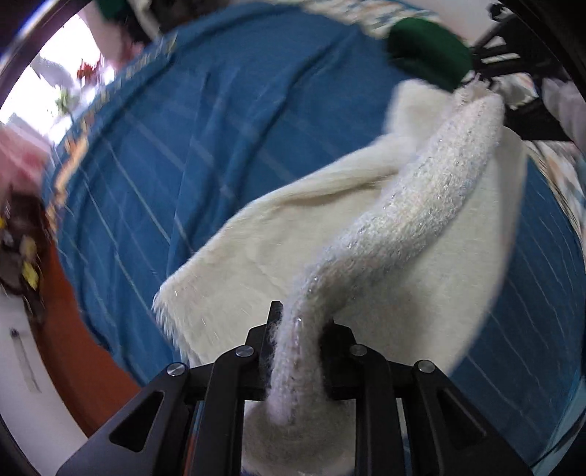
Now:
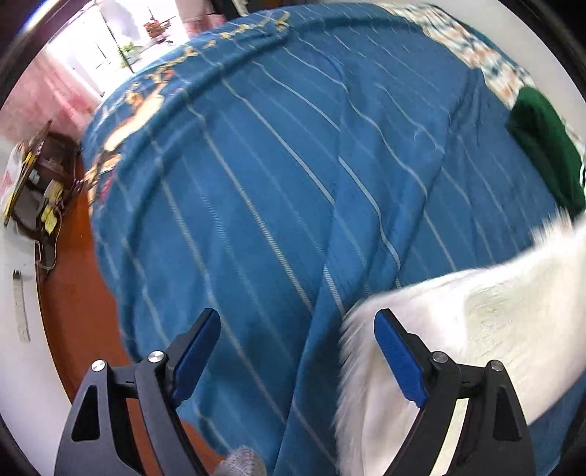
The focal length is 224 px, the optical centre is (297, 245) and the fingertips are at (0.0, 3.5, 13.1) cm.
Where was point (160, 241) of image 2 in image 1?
[92, 235]
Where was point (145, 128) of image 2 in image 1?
[78, 166]
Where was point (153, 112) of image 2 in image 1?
[82, 153]
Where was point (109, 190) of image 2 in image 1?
[63, 217]
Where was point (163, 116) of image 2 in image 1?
[88, 154]
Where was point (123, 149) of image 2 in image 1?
[69, 187]
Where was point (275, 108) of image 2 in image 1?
[158, 119]
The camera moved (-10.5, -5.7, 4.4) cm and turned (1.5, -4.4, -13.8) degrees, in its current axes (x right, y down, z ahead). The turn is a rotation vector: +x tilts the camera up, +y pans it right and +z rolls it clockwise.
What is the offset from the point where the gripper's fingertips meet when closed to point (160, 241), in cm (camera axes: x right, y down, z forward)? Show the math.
Same point in image 1: (92, 235)
Lens distortion: too large to triangulate
Estimated depth ≈ 15.2 cm
Right of the camera ≈ -10.7 cm
Down from the camera ≈ -0.3 cm
Offset = (right, down, depth) - fingertips = (-10.7, -0.3, 15.2) - (0.0, 3.5, 13.1) = (-10.7, -3.8, 2.1) cm
Between the fingers? no
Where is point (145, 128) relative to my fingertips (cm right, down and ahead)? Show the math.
Same point in image 1: (78, 166)
Lens distortion: too large to triangulate
Estimated depth ≈ 18.0 cm
Right of the camera ≈ -16.7 cm
Down from the camera ≈ -12.9 cm
Offset = (right, down, depth) - fingertips = (-16.7, -12.9, 18.0) - (0.0, 3.5, 13.1) = (-16.7, -16.4, 4.9) cm
Between the fingers? no
